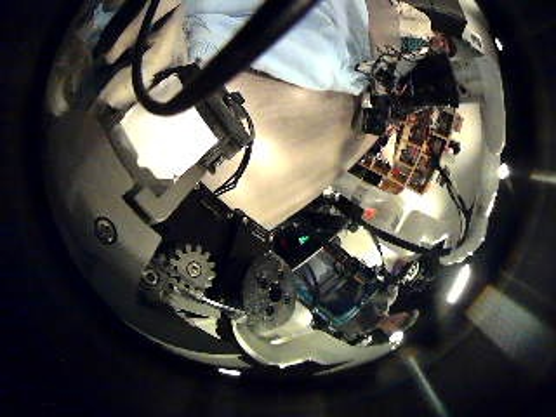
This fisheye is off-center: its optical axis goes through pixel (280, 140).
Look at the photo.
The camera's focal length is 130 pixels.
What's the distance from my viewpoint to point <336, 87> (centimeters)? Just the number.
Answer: 20.8
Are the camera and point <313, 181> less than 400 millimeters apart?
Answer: yes
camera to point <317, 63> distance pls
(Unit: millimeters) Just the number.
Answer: 165
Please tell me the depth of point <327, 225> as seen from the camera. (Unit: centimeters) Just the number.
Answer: 46.3
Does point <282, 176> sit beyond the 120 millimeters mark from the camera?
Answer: yes
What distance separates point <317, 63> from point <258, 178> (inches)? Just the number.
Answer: 7.3
